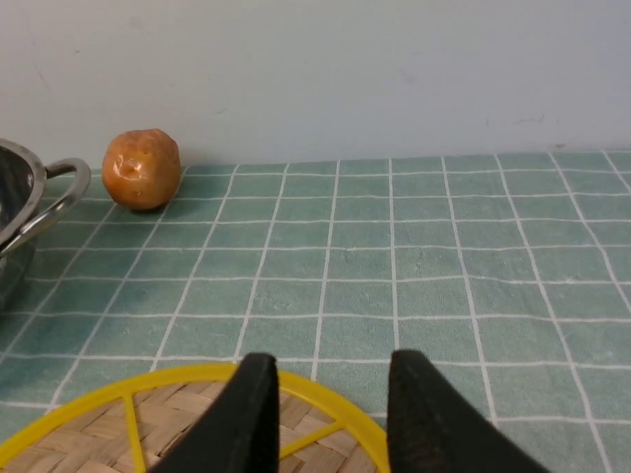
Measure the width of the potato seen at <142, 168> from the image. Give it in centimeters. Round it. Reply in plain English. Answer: The width of the potato seen at <142, 168> is 6 centimeters.
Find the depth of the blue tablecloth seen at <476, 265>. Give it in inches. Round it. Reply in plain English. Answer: The depth of the blue tablecloth seen at <476, 265> is 16 inches.
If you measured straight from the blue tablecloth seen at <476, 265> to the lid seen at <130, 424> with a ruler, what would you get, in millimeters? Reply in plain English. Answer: Measured point to point, the blue tablecloth seen at <476, 265> and the lid seen at <130, 424> are 230 millimeters apart.
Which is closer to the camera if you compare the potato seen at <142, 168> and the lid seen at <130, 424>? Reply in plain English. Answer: Depth-wise, of the potato seen at <142, 168> and the lid seen at <130, 424>, the nearer is the lid.
